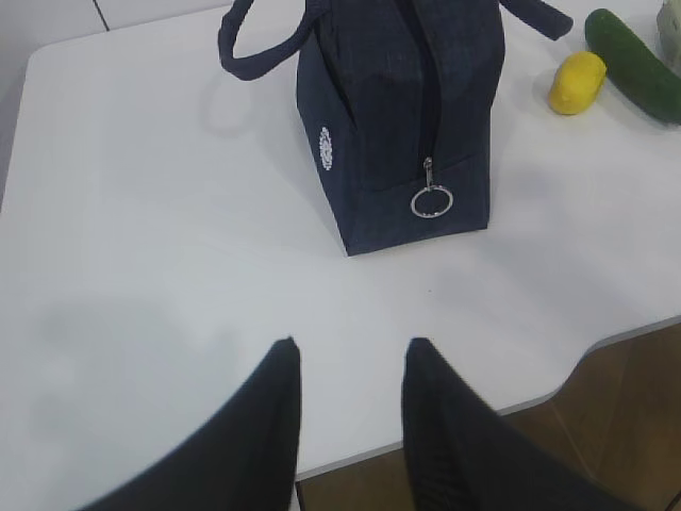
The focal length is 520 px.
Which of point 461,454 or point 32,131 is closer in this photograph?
point 461,454

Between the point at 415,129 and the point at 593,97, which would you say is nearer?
the point at 415,129

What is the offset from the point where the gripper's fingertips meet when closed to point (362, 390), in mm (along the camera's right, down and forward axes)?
(12, 67, 235)

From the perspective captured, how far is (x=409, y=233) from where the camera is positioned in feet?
1.30

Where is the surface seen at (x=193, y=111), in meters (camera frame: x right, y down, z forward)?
(-0.152, -0.131, 0.542)

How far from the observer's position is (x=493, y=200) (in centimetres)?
43.7

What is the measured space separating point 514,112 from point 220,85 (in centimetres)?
30.2

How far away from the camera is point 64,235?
0.46 metres

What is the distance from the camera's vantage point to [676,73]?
47.2 centimetres

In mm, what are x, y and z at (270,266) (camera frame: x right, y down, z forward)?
(-56, 23, 421)

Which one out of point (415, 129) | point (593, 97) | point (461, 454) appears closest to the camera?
point (461, 454)

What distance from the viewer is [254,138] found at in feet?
1.67

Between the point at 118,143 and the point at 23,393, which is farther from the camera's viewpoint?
the point at 118,143

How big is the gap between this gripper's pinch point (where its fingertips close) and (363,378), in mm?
247

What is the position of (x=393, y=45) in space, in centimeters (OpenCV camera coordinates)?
(3.0, -11.2, 30.4)

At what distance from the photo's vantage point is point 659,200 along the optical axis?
42.1 centimetres

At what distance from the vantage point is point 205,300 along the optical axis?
1.339 feet

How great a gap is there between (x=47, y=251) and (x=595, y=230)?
45.1cm

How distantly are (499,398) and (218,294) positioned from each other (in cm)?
21.9

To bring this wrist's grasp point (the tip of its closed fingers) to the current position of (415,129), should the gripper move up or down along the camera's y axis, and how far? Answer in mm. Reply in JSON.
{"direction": "up", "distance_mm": 103}

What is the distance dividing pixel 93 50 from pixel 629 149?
584 mm

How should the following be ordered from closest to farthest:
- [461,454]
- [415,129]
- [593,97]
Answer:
[461,454], [415,129], [593,97]

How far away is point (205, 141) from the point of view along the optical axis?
513 millimetres

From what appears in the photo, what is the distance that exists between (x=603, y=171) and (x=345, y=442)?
1.004 ft

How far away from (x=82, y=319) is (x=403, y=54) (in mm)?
309

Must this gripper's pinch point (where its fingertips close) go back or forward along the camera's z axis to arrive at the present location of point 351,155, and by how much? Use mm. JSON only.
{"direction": "forward", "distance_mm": 217}

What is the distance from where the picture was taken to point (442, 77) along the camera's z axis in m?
0.30
